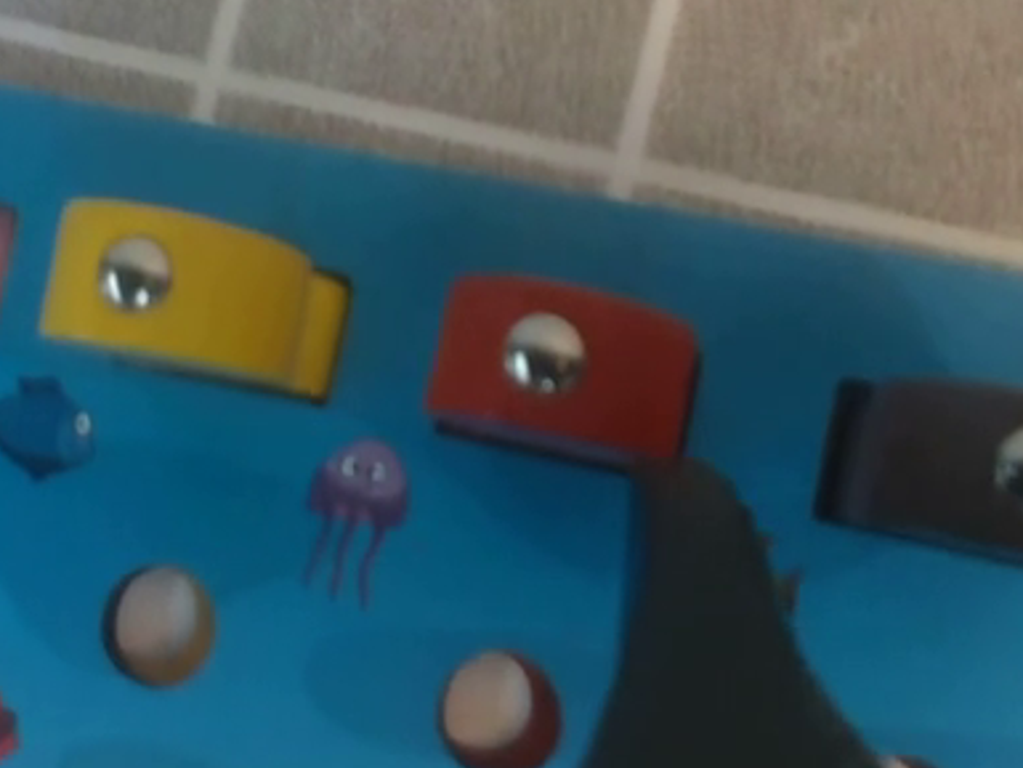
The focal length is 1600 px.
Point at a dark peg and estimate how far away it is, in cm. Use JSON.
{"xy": [987, 471], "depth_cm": 13.6}
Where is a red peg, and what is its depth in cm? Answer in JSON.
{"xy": [561, 368], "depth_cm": 13.6}
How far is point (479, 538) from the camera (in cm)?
16.2
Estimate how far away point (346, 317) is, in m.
0.169
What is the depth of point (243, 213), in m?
0.172
